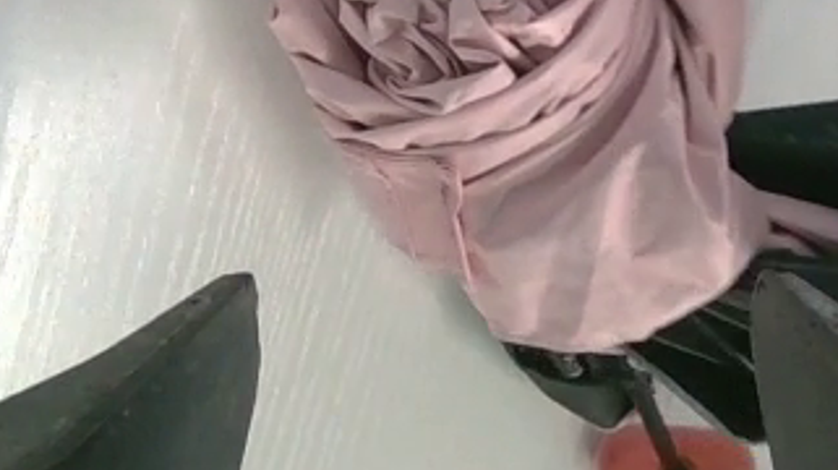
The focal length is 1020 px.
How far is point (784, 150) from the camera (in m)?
0.228
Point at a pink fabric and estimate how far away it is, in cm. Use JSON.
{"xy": [505, 19], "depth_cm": 16.9}
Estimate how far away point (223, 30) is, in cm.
18.8
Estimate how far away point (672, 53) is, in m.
0.193
